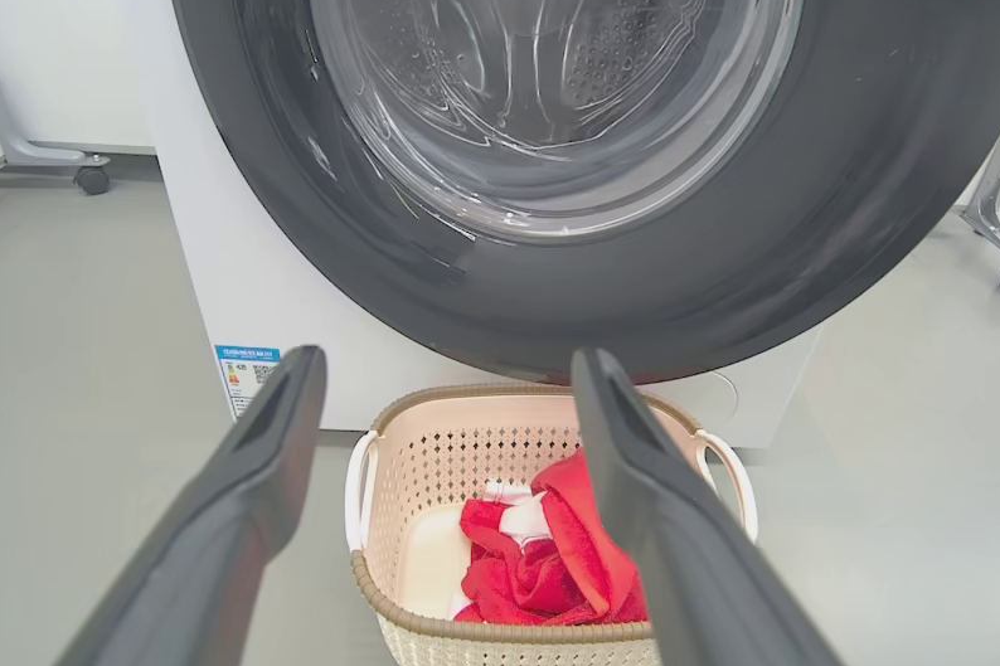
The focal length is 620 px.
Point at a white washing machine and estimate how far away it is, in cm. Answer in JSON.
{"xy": [581, 69], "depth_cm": 46.7}
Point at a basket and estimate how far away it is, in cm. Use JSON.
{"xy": [457, 437], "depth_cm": 54.9}
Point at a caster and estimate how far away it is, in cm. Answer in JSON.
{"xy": [88, 179], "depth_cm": 111.8}
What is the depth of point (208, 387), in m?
0.719
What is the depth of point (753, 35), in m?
0.391
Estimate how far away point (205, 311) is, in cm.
56.4
